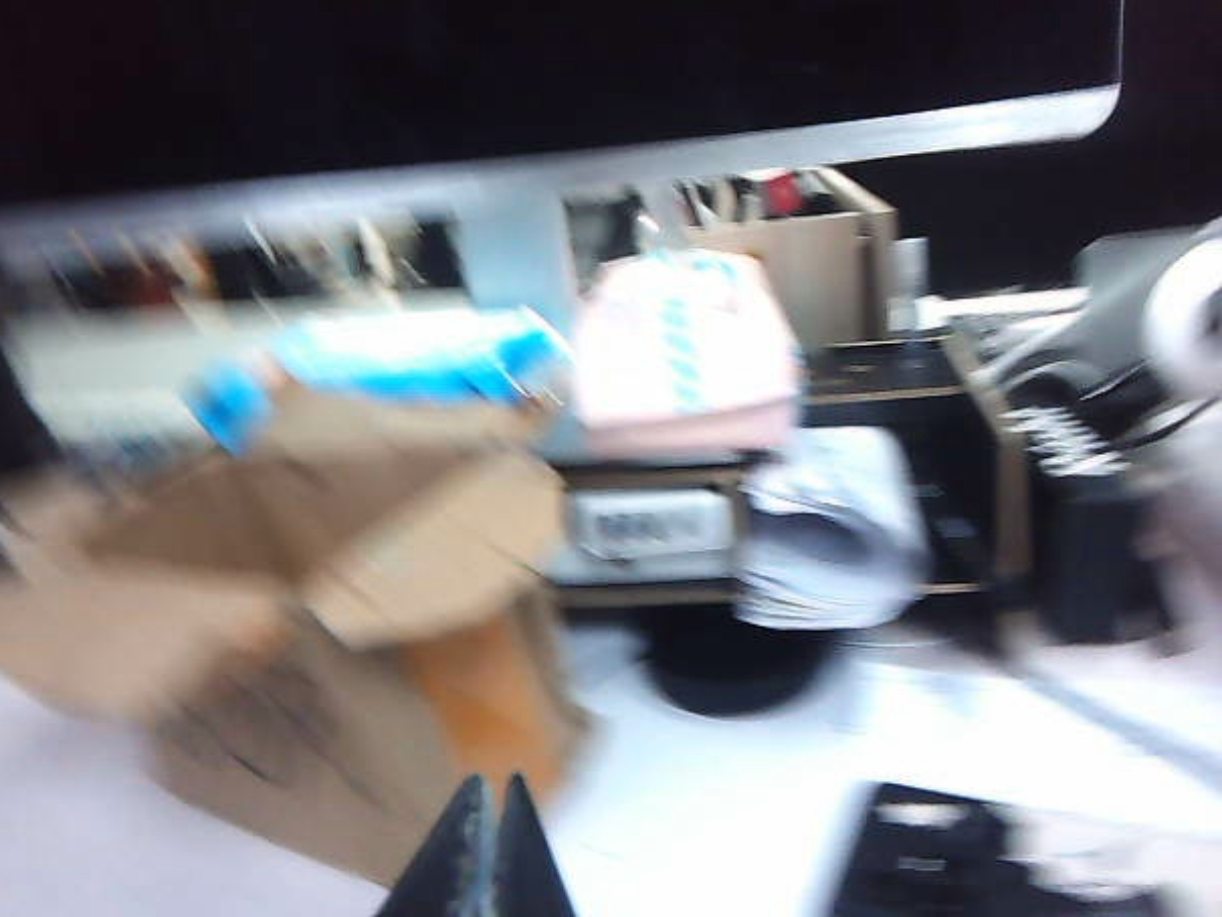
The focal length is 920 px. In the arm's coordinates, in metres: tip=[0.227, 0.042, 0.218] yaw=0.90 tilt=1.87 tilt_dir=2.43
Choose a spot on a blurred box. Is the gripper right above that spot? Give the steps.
Blurred box: pixel (291, 617)
Where the gripper would land: below the image
Gap right in the image ≈ -0.100 m
Gap up in the image ≈ 0.191 m
Image right, in the arm's axes = (cos(yaw), sin(yaw)) = (cos(0.90), sin(0.90)) = (0.622, 0.783)
Image up, in the arm's axes = (-sin(yaw), cos(yaw)) = (-0.783, 0.622)
Move = gap right · image right + gap up · image up = -0.100 · (0.622, 0.783) + 0.191 · (-0.783, 0.622) = (-0.212, 0.041) m
Goal = tip + move = (0.227, 0.042) + (-0.212, 0.041) = (0.015, 0.083) m
Distance to move = √((-0.212)² + 0.041²) = 0.216 m
Lined up (within 0.02 m)? 0.216 ≥ 0.02, so no
